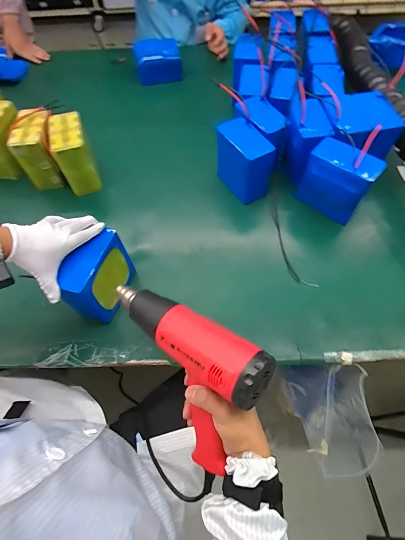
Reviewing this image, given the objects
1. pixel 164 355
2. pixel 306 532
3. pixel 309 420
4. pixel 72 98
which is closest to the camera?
pixel 164 355

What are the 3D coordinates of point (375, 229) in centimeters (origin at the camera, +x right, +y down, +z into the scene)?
(40.7, -9.6, 69.5)

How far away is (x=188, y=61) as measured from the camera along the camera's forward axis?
3.679 feet

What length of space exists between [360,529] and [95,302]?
3.732 ft

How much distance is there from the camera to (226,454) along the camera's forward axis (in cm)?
37.5

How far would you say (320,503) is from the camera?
1.008 m

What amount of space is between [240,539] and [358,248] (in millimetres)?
591

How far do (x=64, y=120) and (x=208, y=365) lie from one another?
0.674 m

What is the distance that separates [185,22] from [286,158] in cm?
93.6

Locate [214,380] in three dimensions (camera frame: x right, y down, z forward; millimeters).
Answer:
(14, 126, 337)

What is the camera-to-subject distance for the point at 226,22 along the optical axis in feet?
3.488

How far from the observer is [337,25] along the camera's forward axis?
102.2 centimetres

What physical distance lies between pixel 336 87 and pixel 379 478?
127.1 centimetres

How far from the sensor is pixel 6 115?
0.735 metres

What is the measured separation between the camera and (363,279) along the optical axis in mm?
644

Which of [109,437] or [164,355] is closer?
[109,437]

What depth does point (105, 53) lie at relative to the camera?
1.070 metres

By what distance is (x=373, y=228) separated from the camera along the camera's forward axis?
696mm

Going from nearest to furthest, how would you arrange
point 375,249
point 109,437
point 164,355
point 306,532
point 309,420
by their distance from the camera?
1. point 109,437
2. point 164,355
3. point 375,249
4. point 309,420
5. point 306,532

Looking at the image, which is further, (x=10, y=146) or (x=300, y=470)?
(x=300, y=470)

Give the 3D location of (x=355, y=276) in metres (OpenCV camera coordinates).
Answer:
(0.338, 0.015, 0.649)

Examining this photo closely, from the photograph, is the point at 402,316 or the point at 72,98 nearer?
the point at 402,316

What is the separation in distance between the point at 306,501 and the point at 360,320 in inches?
32.10
